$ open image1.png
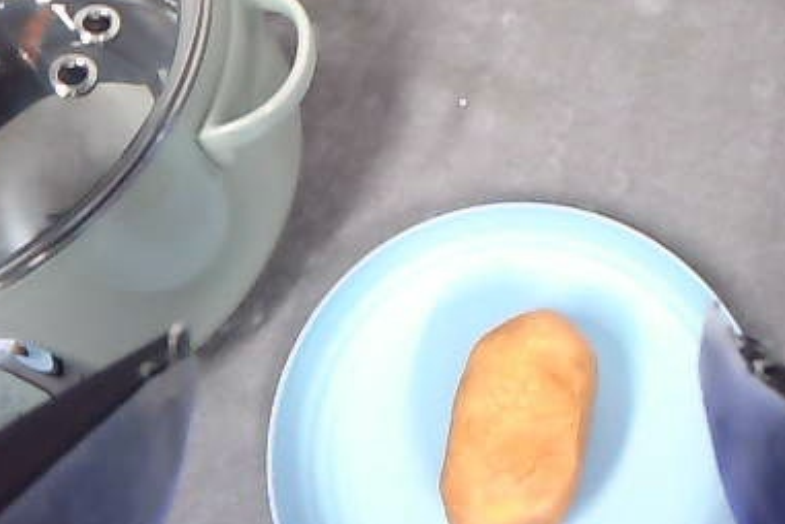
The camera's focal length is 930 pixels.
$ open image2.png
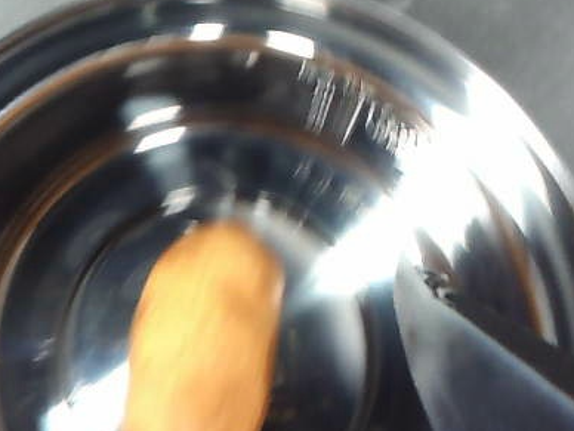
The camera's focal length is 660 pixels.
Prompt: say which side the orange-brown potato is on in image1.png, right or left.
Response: right

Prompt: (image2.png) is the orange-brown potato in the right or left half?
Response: left

